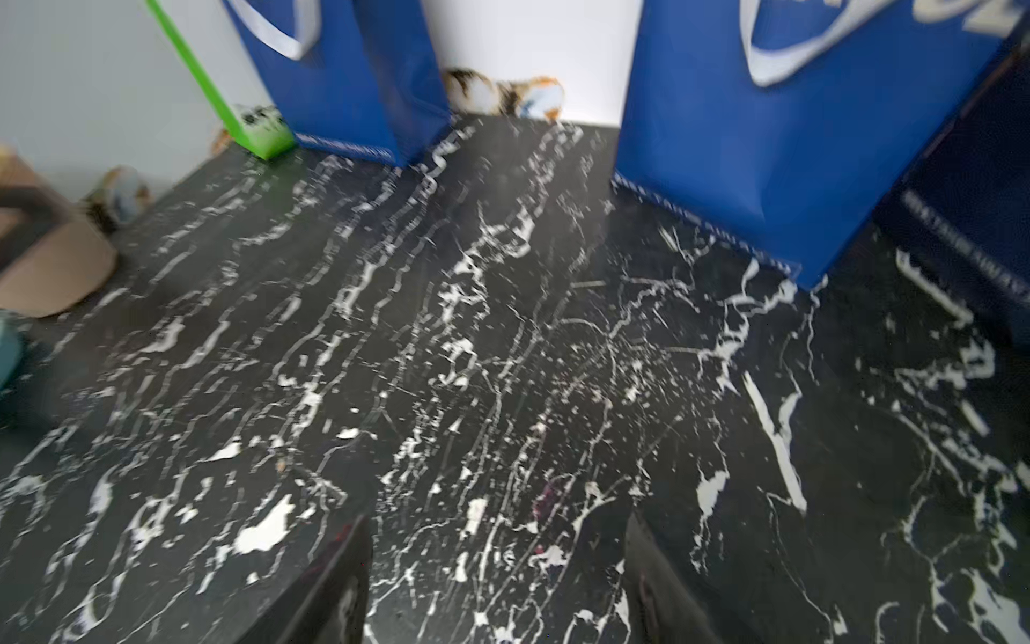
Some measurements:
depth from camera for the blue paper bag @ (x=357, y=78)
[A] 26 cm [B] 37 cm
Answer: [B]
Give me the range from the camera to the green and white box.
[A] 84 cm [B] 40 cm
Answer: [B]
